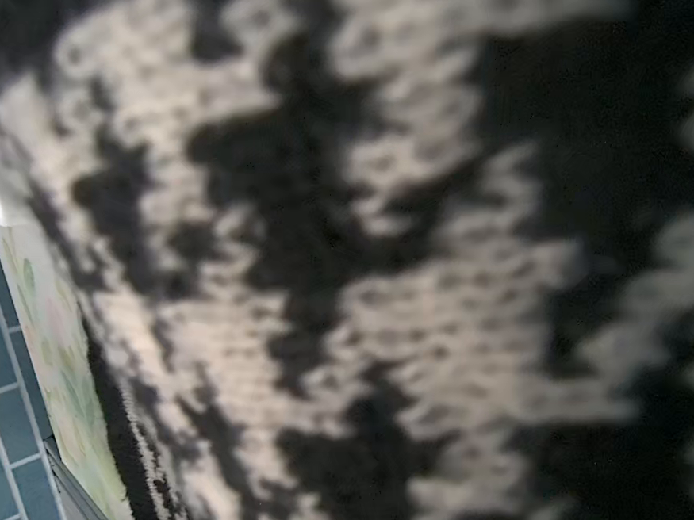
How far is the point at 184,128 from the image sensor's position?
57 millimetres

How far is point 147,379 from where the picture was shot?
0.272ft

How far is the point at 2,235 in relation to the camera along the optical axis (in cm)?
49.0

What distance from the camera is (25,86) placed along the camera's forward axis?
0.067 m

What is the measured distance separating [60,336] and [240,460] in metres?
0.402

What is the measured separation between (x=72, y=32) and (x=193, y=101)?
0.016 m

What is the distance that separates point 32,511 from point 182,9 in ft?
2.551

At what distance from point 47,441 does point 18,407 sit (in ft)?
0.170

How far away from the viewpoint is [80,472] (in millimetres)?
507

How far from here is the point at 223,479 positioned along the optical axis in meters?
0.079

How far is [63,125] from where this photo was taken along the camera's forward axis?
0.214ft

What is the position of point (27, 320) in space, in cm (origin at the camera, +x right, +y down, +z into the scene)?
(-30.9, 5.7, 50.7)

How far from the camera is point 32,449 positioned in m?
0.638

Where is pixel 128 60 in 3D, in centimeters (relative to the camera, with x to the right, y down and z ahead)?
(-2.2, -1.9, 5.7)

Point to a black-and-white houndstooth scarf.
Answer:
(439, 337)
